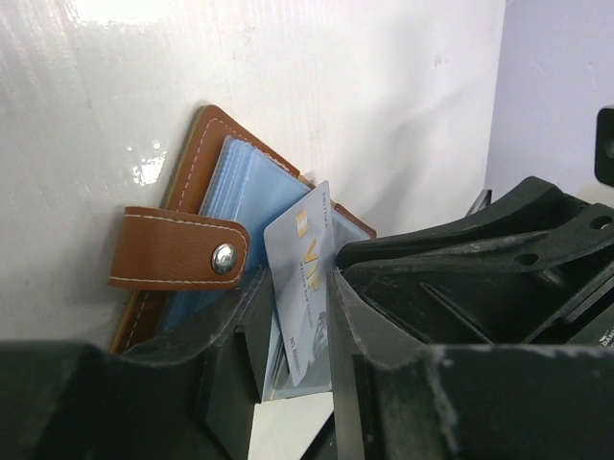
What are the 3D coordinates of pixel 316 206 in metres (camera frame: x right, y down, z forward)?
(0.004, -0.009, 0.169)

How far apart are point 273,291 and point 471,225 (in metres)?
0.12

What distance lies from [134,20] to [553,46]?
601 mm

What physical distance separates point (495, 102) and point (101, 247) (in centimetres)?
62.6

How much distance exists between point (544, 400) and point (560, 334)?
0.16 m

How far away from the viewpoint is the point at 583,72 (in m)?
0.51

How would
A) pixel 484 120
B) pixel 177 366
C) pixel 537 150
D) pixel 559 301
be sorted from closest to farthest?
pixel 177 366 → pixel 559 301 → pixel 484 120 → pixel 537 150

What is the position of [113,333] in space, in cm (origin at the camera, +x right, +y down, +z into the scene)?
(-5.8, 3.2, 11.1)

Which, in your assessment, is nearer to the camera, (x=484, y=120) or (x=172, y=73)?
(x=172, y=73)

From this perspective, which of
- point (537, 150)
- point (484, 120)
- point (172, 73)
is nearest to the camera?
point (172, 73)

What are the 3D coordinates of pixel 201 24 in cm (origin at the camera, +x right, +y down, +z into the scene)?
(-3.3, -6.3, 11.6)

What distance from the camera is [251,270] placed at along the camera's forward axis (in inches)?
5.42

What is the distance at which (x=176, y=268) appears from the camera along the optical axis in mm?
107

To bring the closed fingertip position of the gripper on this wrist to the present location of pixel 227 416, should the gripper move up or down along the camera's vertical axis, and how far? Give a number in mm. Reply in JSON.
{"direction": "down", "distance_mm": 21}

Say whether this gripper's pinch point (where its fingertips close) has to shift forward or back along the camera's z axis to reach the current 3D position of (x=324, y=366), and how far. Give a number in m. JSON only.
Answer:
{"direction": "forward", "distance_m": 0.055}

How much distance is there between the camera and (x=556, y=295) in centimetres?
16.0

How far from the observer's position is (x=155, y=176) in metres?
0.11

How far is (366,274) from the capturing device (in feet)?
0.57

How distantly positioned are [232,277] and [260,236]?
27mm

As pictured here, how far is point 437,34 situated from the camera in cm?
29.3

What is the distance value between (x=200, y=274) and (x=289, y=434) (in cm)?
14.9

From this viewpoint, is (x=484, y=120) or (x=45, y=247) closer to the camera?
(x=45, y=247)

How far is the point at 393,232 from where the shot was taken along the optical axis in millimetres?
290

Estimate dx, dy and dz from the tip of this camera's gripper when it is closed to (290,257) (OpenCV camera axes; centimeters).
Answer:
(-0.3, -0.4, 0.8)

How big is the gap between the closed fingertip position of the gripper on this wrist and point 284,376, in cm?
5.8

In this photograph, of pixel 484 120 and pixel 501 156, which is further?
pixel 501 156

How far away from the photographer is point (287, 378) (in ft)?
0.57
